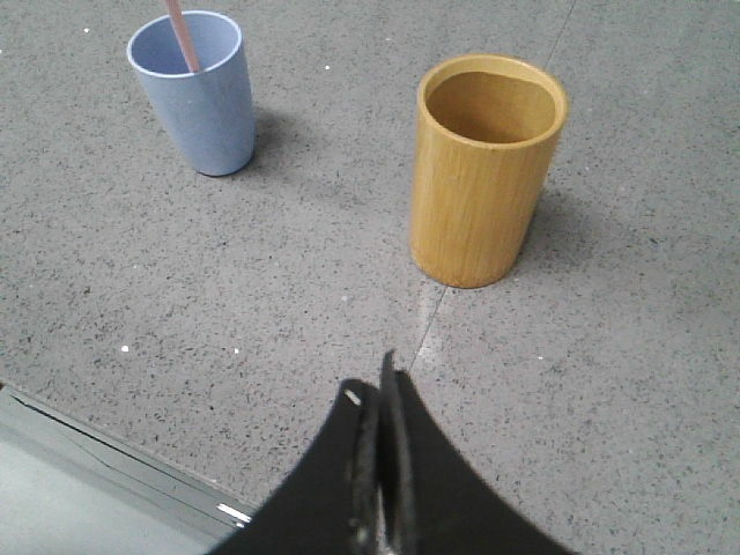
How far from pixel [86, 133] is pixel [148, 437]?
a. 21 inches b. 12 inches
b.
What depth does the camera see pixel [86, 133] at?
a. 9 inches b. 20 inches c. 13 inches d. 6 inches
b.
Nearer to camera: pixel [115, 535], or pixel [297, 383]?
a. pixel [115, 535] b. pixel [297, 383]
b.
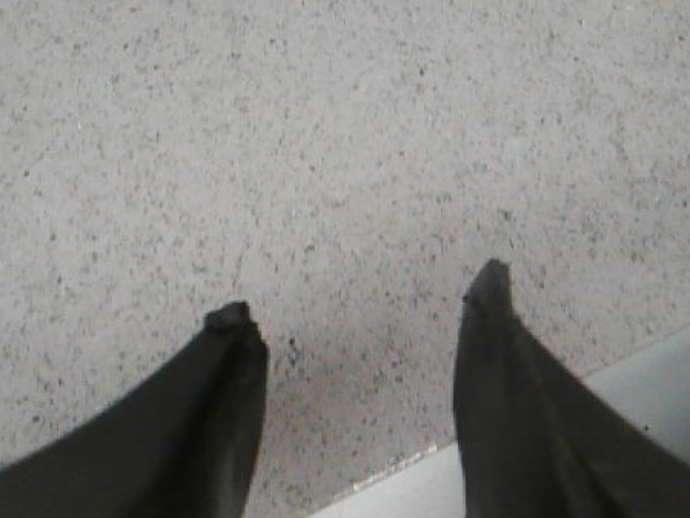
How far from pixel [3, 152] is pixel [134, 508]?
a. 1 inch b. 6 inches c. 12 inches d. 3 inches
c.
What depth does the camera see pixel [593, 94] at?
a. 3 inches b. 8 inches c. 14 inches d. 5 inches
c.
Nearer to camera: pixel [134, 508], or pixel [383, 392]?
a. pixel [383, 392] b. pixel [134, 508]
b.
